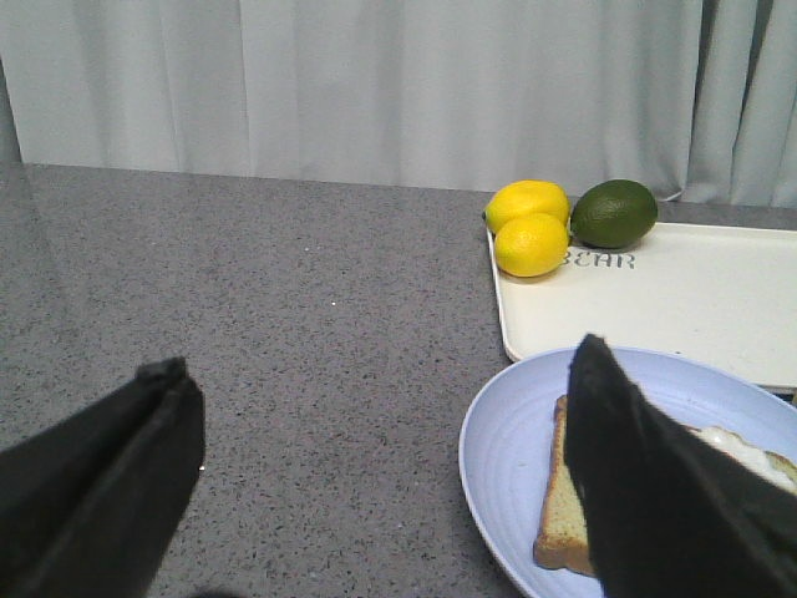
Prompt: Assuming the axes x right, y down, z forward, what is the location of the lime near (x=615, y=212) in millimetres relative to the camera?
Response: [208, -57, 590]

